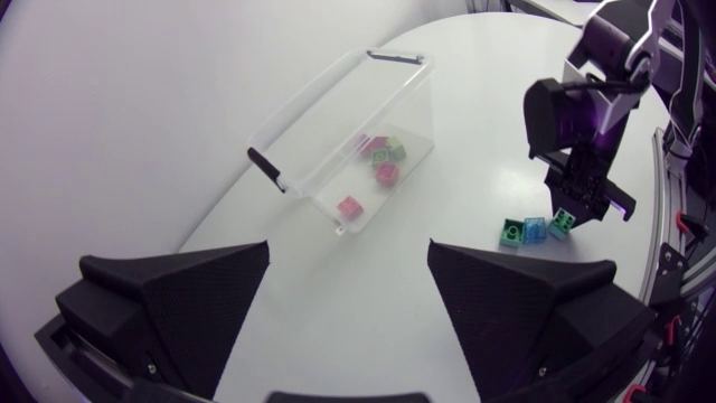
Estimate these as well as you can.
Query: Between the point at 559,199 and the point at 479,298, which is nearer the lens? Tell me briefly.
Result: The nearer one is the point at 479,298.
Query: Estimate the camera's range to the point at 254,329. No need to be exact. Tell me briefly.
Result: About 374 millimeters.
Query: i need the depth for the point at 170,230
No need to be exact. Tell me briefly.
Result: It's roughly 571 millimeters from the lens.
